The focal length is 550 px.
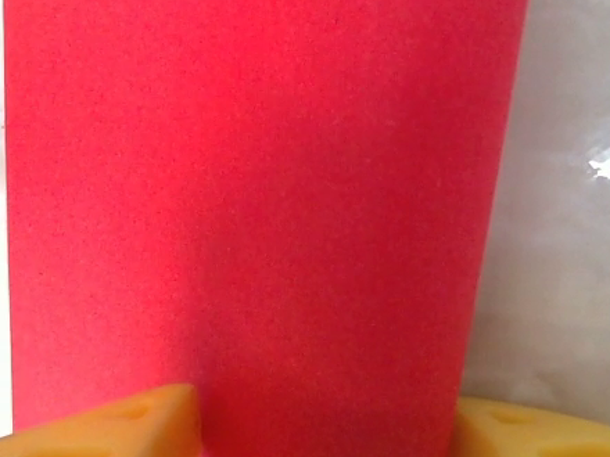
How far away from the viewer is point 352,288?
0.252 feet

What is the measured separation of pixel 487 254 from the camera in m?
0.08

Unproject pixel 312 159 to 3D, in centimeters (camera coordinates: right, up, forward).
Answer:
(0.1, 1.0, 7.5)

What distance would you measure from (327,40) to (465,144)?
0.074 ft

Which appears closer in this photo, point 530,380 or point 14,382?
point 530,380

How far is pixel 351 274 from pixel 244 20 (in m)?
0.04

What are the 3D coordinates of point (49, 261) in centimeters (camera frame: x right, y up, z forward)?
(-4.5, -0.6, 9.7)

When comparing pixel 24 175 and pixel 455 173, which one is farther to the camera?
pixel 24 175

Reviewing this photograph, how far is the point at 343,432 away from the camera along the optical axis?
8.2 centimetres

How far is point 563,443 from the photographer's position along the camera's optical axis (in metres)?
0.07

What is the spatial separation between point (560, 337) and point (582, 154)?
2.7cm

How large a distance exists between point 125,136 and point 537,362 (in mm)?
72

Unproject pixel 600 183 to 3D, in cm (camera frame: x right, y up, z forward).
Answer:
(4.0, 0.6, 7.2)

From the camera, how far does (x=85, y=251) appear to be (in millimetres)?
94

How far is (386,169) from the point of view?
0.07 meters

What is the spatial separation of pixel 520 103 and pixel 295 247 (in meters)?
0.04

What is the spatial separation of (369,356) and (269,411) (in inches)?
0.76

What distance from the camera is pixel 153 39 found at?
0.08 meters

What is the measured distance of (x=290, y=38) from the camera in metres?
0.07

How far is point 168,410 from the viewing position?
8.1cm
